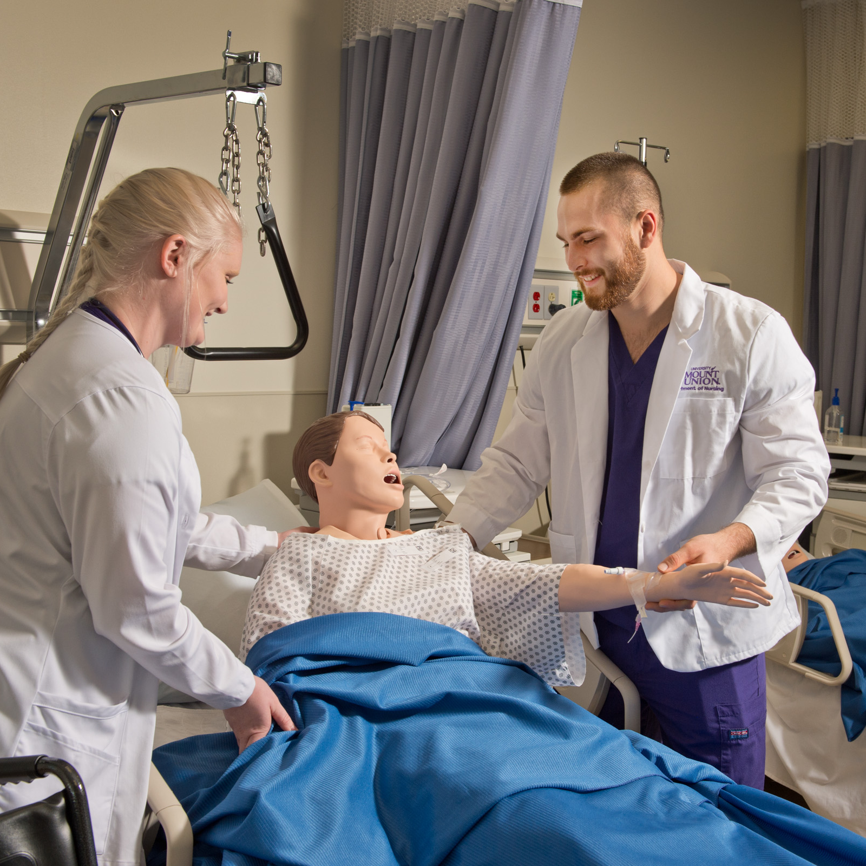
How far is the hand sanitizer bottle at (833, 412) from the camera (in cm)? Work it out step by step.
Edges: (834, 387), (833, 443)
True span ≈ 26.4 cm
Apparent span = √((834 − 833)² + (443 − 387)²) = 56 px
Focal length ≈ 880 px
Depth = focal length × true span / apparent span = 880 × 26.4 / 56 = 414.9 cm
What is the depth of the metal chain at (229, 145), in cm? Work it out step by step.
Edges: (230, 92), (230, 202)
True span ≈ 23.2 cm
Apparent span = 202 − 92 = 110 px
Depth = focal length × true span / apparent span = 880 × 23.2 / 110 = 185.6 cm
